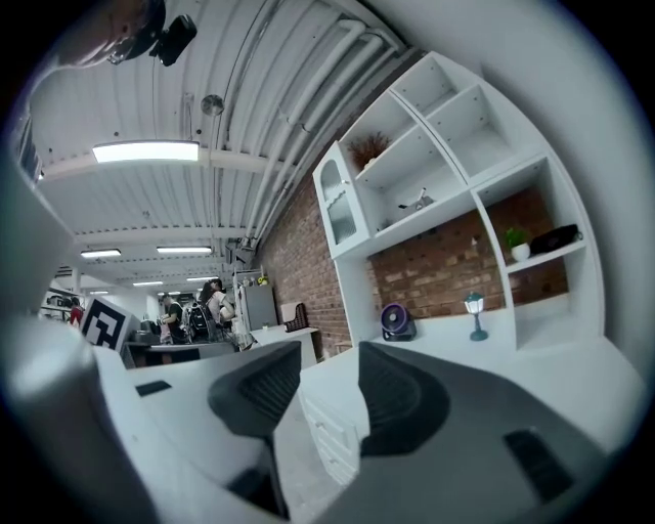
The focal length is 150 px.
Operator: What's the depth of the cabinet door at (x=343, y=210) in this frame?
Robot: about 779 millimetres
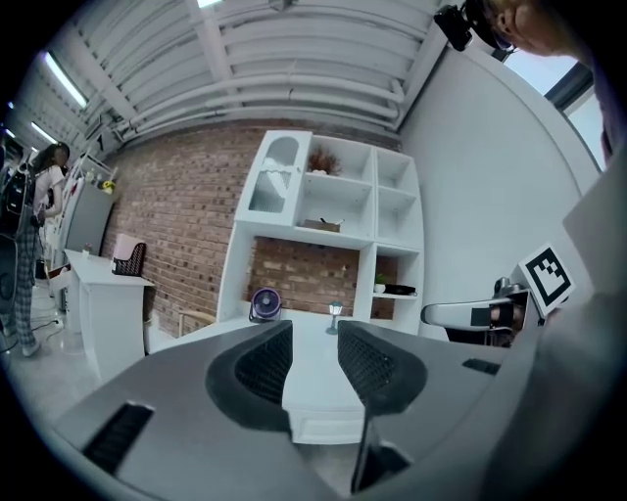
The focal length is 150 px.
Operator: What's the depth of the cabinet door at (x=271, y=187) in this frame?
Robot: about 717 millimetres
